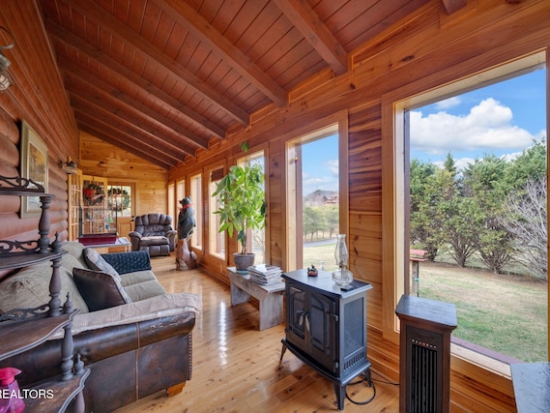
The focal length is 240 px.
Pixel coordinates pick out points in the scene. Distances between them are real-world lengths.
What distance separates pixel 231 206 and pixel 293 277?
4.86ft

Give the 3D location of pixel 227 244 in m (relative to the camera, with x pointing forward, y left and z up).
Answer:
(4.18, 0.82, -0.65)

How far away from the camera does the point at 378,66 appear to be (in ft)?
6.24

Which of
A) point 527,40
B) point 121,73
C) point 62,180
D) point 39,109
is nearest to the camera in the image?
point 527,40

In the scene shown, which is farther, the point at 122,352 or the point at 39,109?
the point at 39,109

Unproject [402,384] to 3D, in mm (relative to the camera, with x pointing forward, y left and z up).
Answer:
(1379, -732, -1020)

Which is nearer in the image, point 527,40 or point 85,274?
point 527,40

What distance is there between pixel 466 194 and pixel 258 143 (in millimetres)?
2477

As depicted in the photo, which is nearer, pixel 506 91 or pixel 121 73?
pixel 506 91

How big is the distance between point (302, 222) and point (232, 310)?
1468 mm

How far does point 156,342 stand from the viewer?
1.57 metres

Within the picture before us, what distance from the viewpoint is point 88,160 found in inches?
273

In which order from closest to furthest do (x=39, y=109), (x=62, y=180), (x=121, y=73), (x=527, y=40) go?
(x=527, y=40)
(x=39, y=109)
(x=121, y=73)
(x=62, y=180)

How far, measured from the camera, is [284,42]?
2156 mm

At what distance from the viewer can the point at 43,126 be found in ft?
8.70

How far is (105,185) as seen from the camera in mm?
6624

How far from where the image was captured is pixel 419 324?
4.24ft

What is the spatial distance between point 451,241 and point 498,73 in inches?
41.3

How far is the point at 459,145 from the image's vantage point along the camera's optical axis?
1.59m

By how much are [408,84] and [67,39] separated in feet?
12.2

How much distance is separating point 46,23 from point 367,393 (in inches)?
188

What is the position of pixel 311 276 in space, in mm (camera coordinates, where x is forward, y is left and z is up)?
(2034, -311, -588)

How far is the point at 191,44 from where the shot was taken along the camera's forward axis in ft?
8.27
